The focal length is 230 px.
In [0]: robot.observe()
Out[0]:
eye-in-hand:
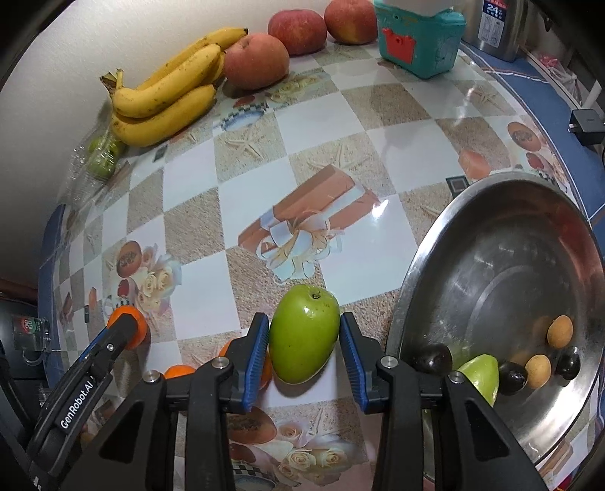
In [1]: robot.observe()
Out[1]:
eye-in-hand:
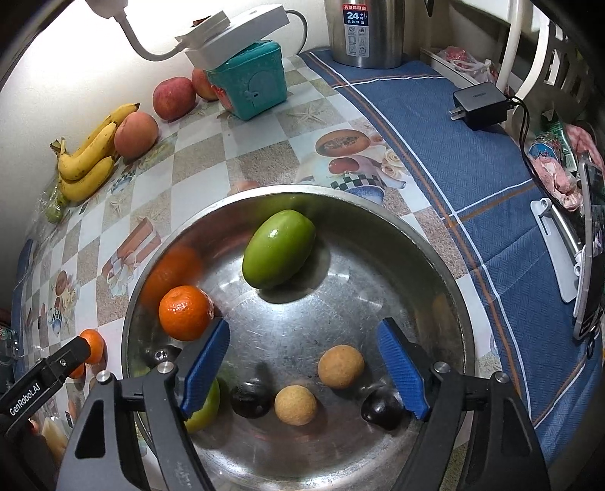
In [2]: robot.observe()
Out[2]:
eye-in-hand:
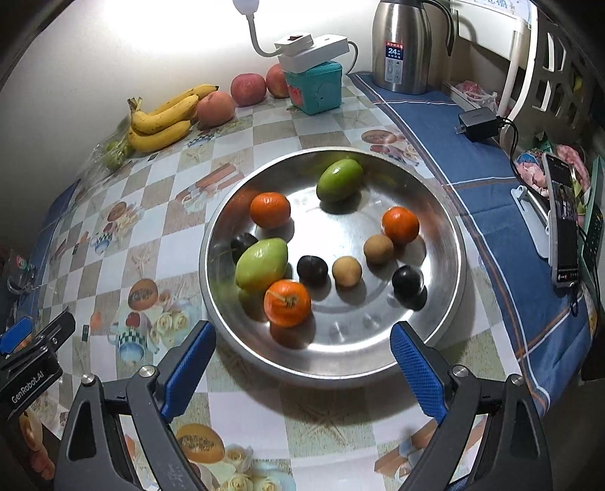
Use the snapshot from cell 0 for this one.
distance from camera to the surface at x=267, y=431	139mm.
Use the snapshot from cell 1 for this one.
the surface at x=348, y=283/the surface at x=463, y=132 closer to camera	The surface at x=348, y=283.
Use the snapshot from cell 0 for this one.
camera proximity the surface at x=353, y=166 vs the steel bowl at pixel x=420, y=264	The steel bowl at pixel x=420, y=264.
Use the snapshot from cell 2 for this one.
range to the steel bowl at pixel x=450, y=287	160mm.
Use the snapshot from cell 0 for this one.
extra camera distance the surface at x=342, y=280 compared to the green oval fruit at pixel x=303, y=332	43mm.
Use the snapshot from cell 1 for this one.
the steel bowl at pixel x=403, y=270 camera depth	137mm.
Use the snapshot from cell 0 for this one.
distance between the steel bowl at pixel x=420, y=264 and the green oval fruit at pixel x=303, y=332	69mm.
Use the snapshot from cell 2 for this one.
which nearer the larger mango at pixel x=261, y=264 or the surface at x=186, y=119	The larger mango at pixel x=261, y=264.
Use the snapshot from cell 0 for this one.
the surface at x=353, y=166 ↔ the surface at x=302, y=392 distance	167mm.
